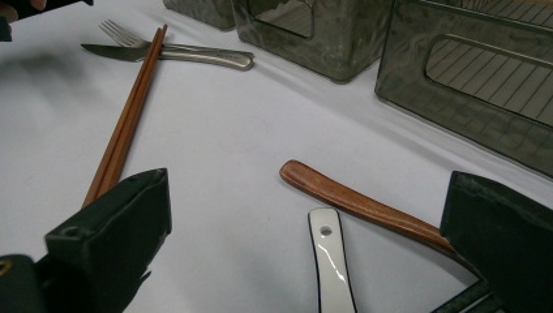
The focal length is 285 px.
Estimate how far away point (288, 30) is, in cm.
25.1
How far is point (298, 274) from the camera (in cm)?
14.3
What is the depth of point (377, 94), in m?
0.223
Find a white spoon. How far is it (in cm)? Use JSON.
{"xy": [330, 260], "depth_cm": 13.4}
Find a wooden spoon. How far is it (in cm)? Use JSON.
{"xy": [353, 199], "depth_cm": 16.3}
